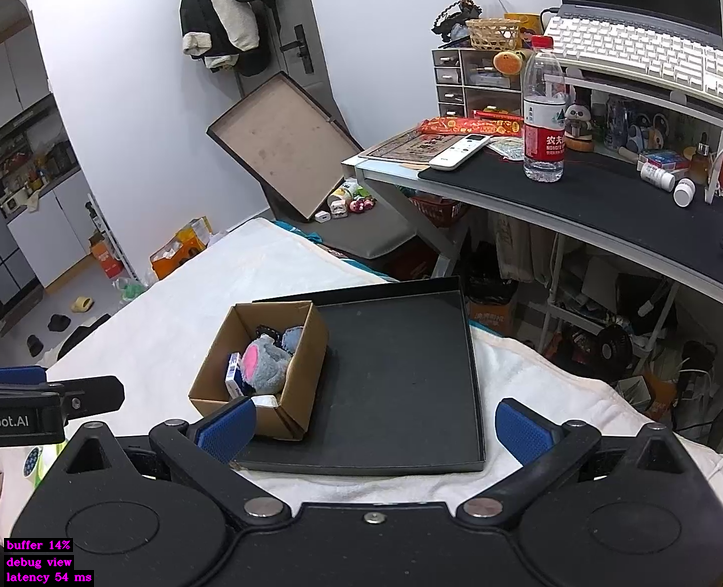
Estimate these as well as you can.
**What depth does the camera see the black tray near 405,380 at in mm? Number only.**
551

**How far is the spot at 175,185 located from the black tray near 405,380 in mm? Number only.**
1690

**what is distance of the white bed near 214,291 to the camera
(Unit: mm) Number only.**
860

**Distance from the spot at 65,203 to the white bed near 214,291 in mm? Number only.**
2402

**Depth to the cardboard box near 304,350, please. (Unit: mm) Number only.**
526

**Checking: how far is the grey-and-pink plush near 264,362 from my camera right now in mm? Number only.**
536

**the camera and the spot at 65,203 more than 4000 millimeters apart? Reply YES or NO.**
NO

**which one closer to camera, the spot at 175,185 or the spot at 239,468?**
spot at 239,468

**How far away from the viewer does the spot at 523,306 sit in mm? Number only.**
1069

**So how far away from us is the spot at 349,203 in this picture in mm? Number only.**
1091

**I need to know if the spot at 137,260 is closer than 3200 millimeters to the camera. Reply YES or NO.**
YES

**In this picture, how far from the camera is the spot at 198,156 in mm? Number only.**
1725

